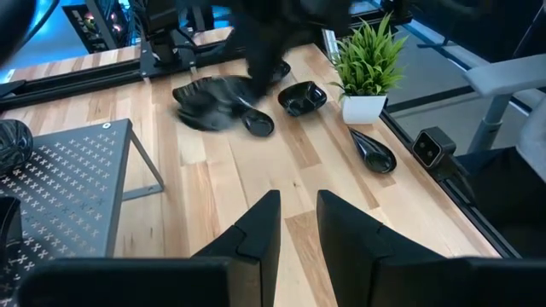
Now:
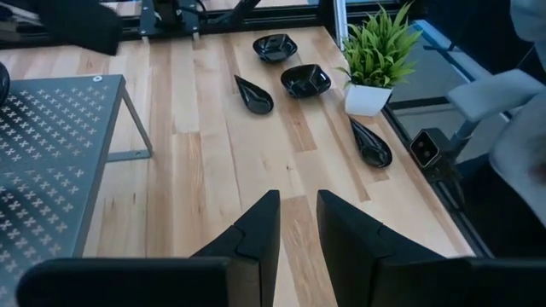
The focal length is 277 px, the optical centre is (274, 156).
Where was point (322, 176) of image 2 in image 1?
[329, 188]
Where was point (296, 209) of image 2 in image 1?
[308, 225]
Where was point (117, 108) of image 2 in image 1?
[127, 150]
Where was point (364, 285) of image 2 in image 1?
on the gripper
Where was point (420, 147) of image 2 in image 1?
[422, 148]
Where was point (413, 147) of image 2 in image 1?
[415, 149]
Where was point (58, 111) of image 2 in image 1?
[74, 160]
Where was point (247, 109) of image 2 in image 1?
[250, 133]
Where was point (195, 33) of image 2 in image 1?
[193, 67]
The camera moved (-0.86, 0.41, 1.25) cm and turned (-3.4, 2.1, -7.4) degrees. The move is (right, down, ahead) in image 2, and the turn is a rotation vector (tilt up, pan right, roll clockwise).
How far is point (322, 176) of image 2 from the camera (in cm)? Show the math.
In image 1: (329, 188)
Lens distortion: small
Without the rotation = (329, 188) rotated by (3.4, -2.1, 7.4) degrees = (315, 177)
Disparity in x = 315 - 322 = -7 px, too small to triangulate
Depth by eye ≈ 40.0 cm
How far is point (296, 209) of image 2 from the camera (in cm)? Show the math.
In image 1: (308, 225)
Lens distortion: small
Without the rotation = (308, 225) rotated by (3.4, -2.1, 7.4) degrees = (289, 211)
Disparity in x = 289 - 296 = -7 px, too small to triangulate
Depth by eye ≈ 36.5 cm
